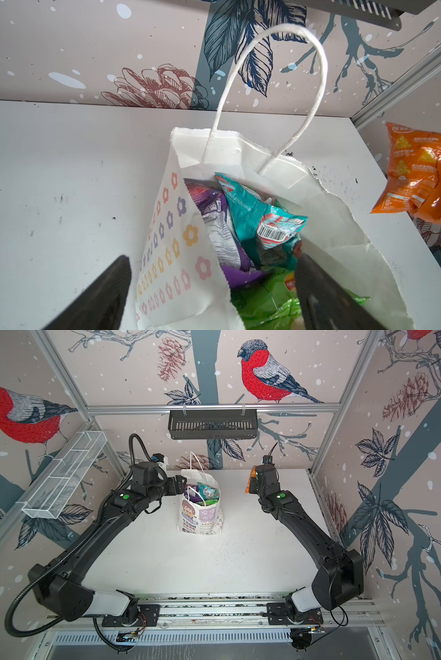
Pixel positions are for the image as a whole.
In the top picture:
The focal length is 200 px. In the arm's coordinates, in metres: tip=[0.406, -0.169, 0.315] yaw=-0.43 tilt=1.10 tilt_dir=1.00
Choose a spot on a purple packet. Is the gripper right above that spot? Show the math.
Purple packet: pixel (214, 220)
Where the gripper would land: (186, 277)
Gap right in the image ~ 0.034 m
Gap up in the image ~ 0.052 m
Image right, in the arm's axes = (cos(yaw), sin(yaw)) = (cos(-0.43), sin(-0.43)) = (0.909, -0.417)
Image up, in the arm's axes = (-sin(yaw), cos(yaw)) = (0.417, 0.909)
Move = gap right * image right + gap up * image up = 0.034 * (0.909, -0.417) + 0.052 * (0.417, 0.909) = (0.053, 0.033) m
Target = tip + move = (0.406, -0.169) + (0.053, 0.033) = (0.459, -0.136) m
Length of the move = sqrt(0.053**2 + 0.033**2) = 0.062 m
Lined up (within 0.02 m)? 0.062 >= 0.02, so no
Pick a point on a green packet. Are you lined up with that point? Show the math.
Green packet: pixel (266, 304)
Where the gripper would land: (186, 277)
Gap right in the image ~ 0.083 m
Gap up in the image ~ -0.017 m
Image right, in the arm's axes = (cos(yaw), sin(yaw)) = (cos(-0.43), sin(-0.43)) = (0.909, -0.417)
Image up, in the arm's axes = (-sin(yaw), cos(yaw)) = (0.417, 0.909)
Move = gap right * image right + gap up * image up = 0.083 * (0.909, -0.417) + (-0.017) * (0.417, 0.909) = (0.068, -0.050) m
Target = tip + move = (0.406, -0.169) + (0.068, -0.050) = (0.474, -0.219) m
Length of the move = sqrt(0.068**2 + (-0.050)**2) = 0.084 m
Lined up (within 0.02 m)? 0.084 >= 0.02, so no
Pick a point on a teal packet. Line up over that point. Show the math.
Teal packet: pixel (254, 217)
Where the gripper would land: (186, 277)
Gap right in the image ~ 0.081 m
Gap up in the image ~ 0.059 m
Image right, in the arm's axes = (cos(yaw), sin(yaw)) = (cos(-0.43), sin(-0.43)) = (0.909, -0.417)
Image up, in the arm's axes = (-sin(yaw), cos(yaw)) = (0.417, 0.909)
Move = gap right * image right + gap up * image up = 0.081 * (0.909, -0.417) + 0.059 * (0.417, 0.909) = (0.098, 0.020) m
Target = tip + move = (0.406, -0.169) + (0.098, 0.020) = (0.504, -0.149) m
Length of the move = sqrt(0.098**2 + 0.020**2) = 0.100 m
Lined up before moving (within 0.02 m)? 0.100 >= 0.02, so no
